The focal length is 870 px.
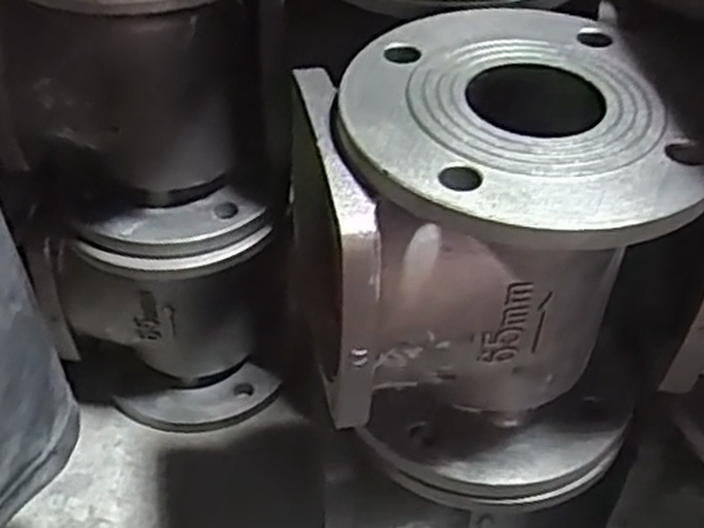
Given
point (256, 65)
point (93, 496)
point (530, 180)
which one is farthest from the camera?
point (93, 496)

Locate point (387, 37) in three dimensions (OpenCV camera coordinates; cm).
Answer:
(1.7, -11.2, 43.4)

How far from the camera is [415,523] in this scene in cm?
53.6

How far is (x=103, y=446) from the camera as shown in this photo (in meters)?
0.718

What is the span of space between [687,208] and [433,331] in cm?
12.4

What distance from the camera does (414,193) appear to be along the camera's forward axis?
347mm

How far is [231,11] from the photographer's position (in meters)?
0.510

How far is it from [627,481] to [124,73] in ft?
1.333

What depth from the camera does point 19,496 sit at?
1.559ft

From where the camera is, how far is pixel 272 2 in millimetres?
501

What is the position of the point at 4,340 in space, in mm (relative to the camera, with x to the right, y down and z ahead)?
(-180, 40, 447)

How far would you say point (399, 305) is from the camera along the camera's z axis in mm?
403

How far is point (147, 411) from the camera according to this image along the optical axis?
2.397 ft

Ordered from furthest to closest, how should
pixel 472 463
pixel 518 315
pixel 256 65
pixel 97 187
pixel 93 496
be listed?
1. pixel 93 496
2. pixel 97 187
3. pixel 256 65
4. pixel 472 463
5. pixel 518 315

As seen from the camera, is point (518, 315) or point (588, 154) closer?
point (588, 154)

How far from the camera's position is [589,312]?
427mm

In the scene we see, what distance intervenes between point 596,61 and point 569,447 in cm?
20.8

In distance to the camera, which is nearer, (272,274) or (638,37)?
(638,37)

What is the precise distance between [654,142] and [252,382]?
45.8cm

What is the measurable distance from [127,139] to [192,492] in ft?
0.986

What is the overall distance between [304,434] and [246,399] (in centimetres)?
6.1

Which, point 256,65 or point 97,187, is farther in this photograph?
point 97,187

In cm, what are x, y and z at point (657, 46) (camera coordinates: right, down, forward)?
(17.5, -12.5, 50.4)
